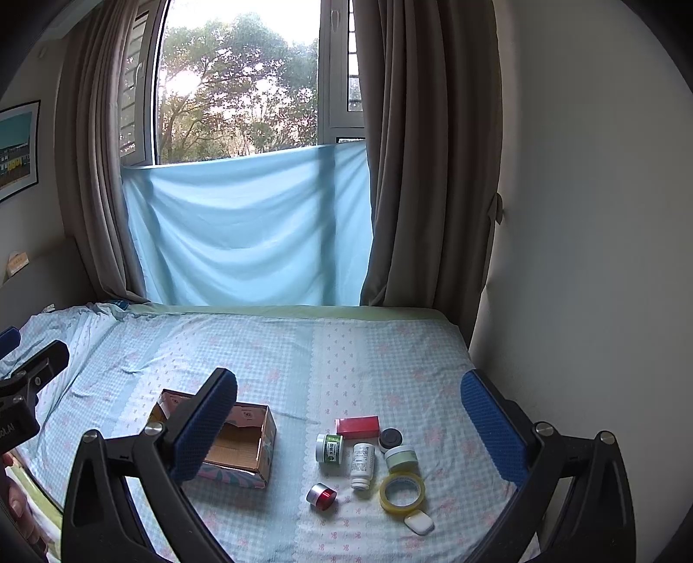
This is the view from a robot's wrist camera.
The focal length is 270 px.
1. Say how far the black lid at (x=390, y=438) is from the green-labelled jar at (x=329, y=448). Use cm.
Close to 13.8 cm.
2. What's the depth of the black lid at (x=390, y=438) in this frame, in cm?
The depth is 52.8 cm.
3. Which of the red box at (x=357, y=426) and the pale green jar at (x=401, y=458) is the camera farther from?
The red box is farther.
4. What's the camera's distance to the green-labelled jar at (x=329, y=448), in cm?
Estimated at 49.5 cm.
5. Estimate how far from the lens the yellow tape roll at (x=402, y=492) is. Use cm.
Depth: 44.3 cm.
6. Find the difference in distance from the camera, the spot at pixel (x=399, y=384) versus the white bottle at (x=363, y=466). Use cm.
Something like 23.9 cm.
7. Distance, the yellow tape roll at (x=402, y=492) to the pale green jar at (x=401, y=458), in cm?
Estimated: 8.6 cm.
